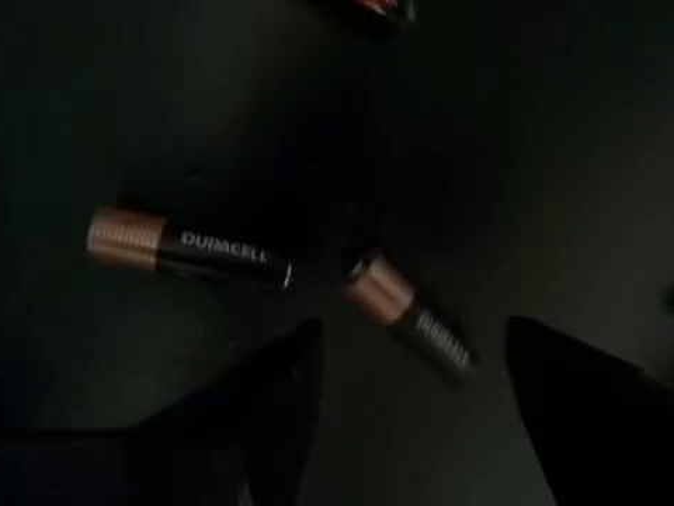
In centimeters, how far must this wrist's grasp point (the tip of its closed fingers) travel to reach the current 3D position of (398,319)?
2.3

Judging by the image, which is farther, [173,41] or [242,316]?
[242,316]

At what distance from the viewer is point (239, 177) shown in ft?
0.413

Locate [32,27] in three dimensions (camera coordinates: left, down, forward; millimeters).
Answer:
(72, -53, 112)

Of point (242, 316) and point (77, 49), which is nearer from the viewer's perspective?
point (77, 49)

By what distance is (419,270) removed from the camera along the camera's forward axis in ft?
0.453

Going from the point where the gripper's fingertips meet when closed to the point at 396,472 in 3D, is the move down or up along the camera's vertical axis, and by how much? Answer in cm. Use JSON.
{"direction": "down", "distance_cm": 5.9}

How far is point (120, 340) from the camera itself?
13.8 centimetres

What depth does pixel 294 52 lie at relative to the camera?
0.117 metres

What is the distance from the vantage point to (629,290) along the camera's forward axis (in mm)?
146

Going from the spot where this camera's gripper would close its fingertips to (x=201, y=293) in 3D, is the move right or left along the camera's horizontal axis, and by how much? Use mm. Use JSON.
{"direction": "left", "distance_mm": 57}

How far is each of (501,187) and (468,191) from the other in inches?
0.41

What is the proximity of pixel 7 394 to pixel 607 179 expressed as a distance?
0.627 feet

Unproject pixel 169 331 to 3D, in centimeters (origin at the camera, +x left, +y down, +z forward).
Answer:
(4.9, 2.3, 13.8)

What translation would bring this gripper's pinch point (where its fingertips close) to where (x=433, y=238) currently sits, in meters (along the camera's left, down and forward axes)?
(-0.011, -0.023, 0.027)

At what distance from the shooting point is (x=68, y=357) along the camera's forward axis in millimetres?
138

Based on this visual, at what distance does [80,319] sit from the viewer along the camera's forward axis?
5.32 inches

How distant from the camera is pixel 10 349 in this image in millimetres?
136

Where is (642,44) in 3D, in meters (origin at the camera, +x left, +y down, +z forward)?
(-0.086, -0.059, 0.122)

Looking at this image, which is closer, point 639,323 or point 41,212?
point 41,212

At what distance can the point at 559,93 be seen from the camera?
12.5 centimetres

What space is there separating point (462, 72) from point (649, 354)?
0.120 meters

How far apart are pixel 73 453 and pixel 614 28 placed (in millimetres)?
150

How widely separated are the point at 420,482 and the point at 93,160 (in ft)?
0.486

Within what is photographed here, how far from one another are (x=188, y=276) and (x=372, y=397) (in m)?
0.071
